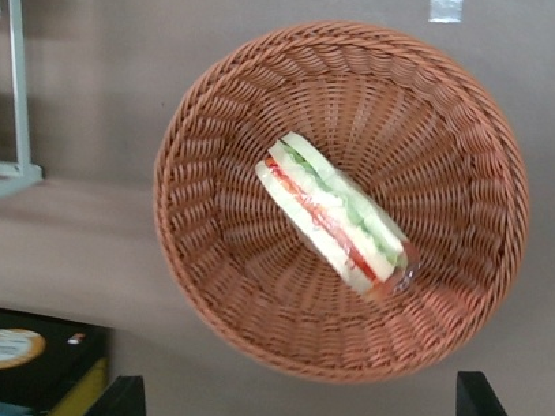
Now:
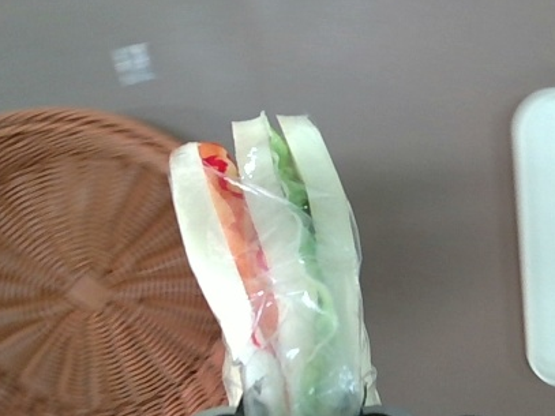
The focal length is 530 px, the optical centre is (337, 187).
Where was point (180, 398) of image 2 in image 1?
[384, 326]
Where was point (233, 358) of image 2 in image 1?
moved
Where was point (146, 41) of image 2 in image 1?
out of view
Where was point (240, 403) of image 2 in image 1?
on the gripper
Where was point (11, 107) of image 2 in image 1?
[317, 13]
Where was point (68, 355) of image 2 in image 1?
[298, 256]
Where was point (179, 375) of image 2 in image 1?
[388, 303]
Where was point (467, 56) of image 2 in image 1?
out of view
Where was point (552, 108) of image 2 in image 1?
out of view
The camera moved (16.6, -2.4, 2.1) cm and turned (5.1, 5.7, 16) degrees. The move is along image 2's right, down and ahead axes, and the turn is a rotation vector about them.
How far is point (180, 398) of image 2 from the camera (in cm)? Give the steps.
Match in image 1: (384, 326)
Lens distortion: small
Corrected for the turn = (384, 326) rotated by (-5.1, -5.7, -16) degrees = (376, 364)
Disparity in x = 376 - 180 = 196 px
Pixels from centre = 376 - 337 = 39 px
Depth = (focal length * move right - pixels from centre * move ahead) / disparity = (530 * 16.6 - 39 * 2.1) / 196 = (8798 - 81.9) / 196 = 8716.1 / 196 = 44.5 cm
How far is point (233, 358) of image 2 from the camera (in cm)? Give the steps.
Match in image 1: it moved, so can't triangulate
Estimated depth ≈ 13.8 cm
